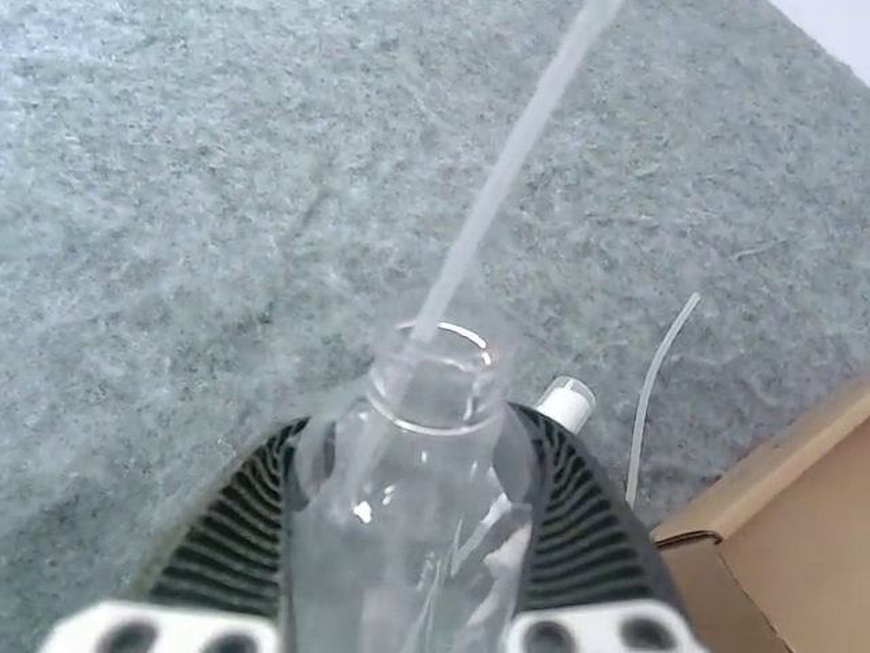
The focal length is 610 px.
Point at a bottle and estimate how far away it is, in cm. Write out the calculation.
Location: (375, 463)
Opposite edges: (292, 468), (533, 478)
Apparent size = √((533 − 292)² + (478 − 468)²) = 241 px
Actual size ≈ 4.3 cm
Depth = focal length × actual size / apparent size = 610 × 4.3 / 241 = 10.9 cm
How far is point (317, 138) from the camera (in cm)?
26.5
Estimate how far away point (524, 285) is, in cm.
26.1
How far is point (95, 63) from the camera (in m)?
0.264
